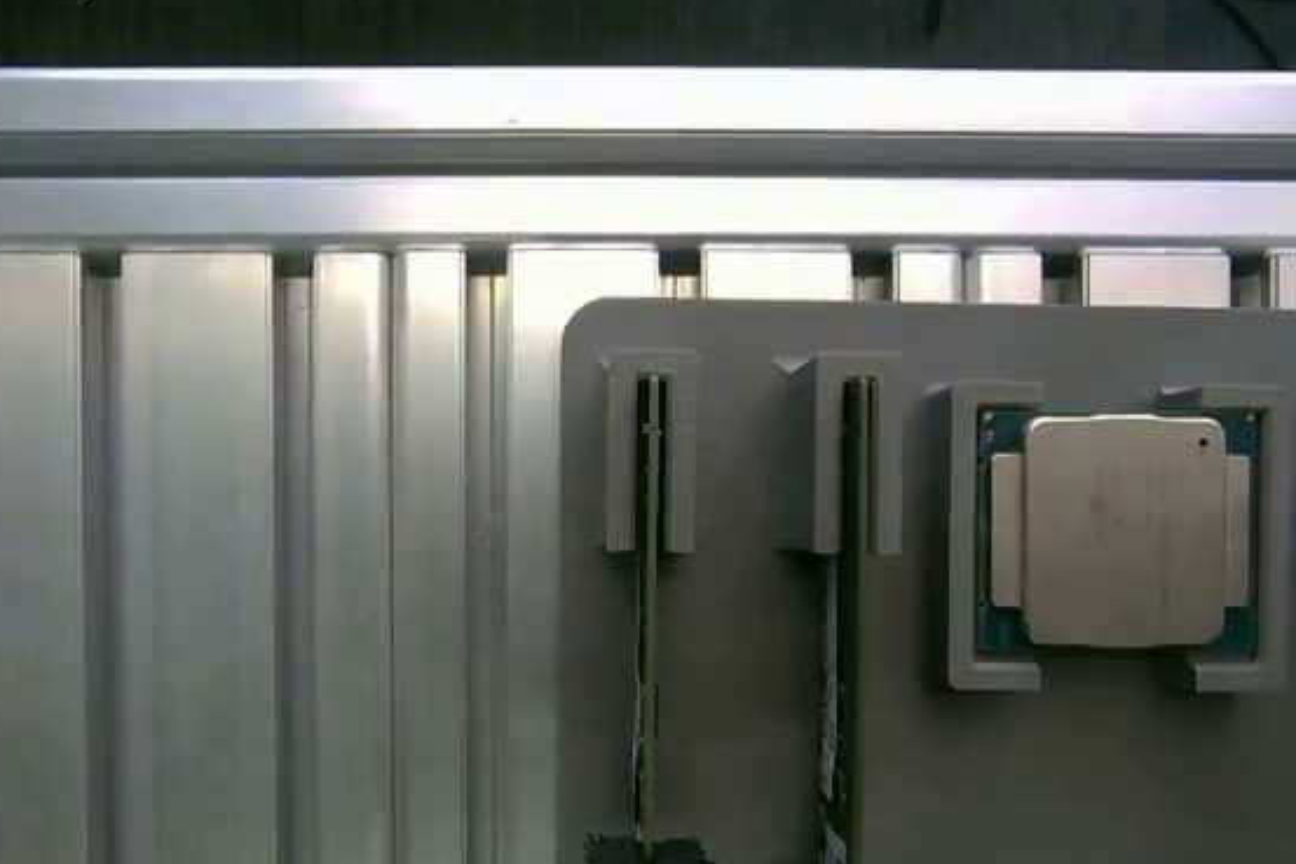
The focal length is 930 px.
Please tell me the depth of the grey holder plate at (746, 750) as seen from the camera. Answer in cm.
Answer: 18.2 cm
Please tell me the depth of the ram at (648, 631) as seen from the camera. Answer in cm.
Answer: 16.1 cm
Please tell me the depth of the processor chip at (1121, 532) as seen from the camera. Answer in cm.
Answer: 17.0 cm
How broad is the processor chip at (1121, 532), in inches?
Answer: 2.0 in
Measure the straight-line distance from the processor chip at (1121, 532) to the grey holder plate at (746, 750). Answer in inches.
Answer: 3.2 in
